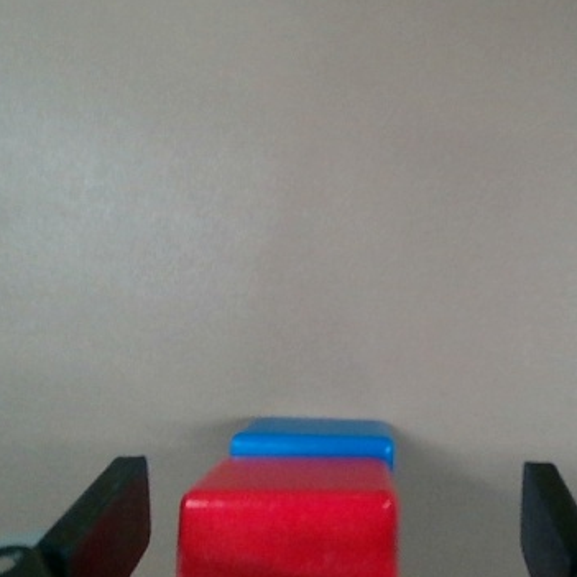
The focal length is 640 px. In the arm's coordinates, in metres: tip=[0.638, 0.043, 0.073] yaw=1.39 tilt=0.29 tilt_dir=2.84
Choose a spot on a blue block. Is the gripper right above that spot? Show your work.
Blue block: at (314, 441)
Going straight down, the gripper lands at: (342, 477)
Offset right in the image ≈ -0.009 m
Offset up in the image ≈ 0.004 m
Image right, in the arm's axes = (cos(yaw), sin(yaw)) = (cos(1.39), sin(1.39)) = (0.180, 0.984)
Image up, in the arm's axes = (-sin(yaw), cos(yaw)) = (-0.984, 0.180)
Move = offset right × image right + offset up × image up = -0.009 × (0.180, 0.984) + 0.004 × (-0.984, 0.180) = (-0.006, -0.008) m
Target = tip + move = (0.638, 0.043) + (-0.006, -0.008) = (0.632, 0.035) m
Distance to move = √((-0.006)² + (-0.008)²) = 0.010 m
Lined up (within 0.02 m)? 0.010 < 0.02, so yes
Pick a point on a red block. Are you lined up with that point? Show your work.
Red block: at (291, 556)
Going straight down, the gripper lands at: (342, 477)
Offset right in the image ≈ -0.011 m
Offset up in the image ≈ -0.014 m
Image right, in the arm's axes = (cos(yaw), sin(yaw)) = (cos(1.39), sin(1.39)) = (0.180, 0.984)
Image up, in the arm's axes = (-sin(yaw), cos(yaw)) = (-0.984, 0.180)
Move = offset right × image right + offset up × image up = -0.011 × (0.180, 0.984) + (-0.014) × (-0.984, 0.180) = (0.012, -0.013) m
Target = tip + move = (0.638, 0.043) + (0.012, -0.013) = (0.650, 0.030) m
Distance to move = √(0.012² + (-0.013)²) = 0.018 m
Lined up (within 0.02 m)? 0.018 < 0.02, so yes
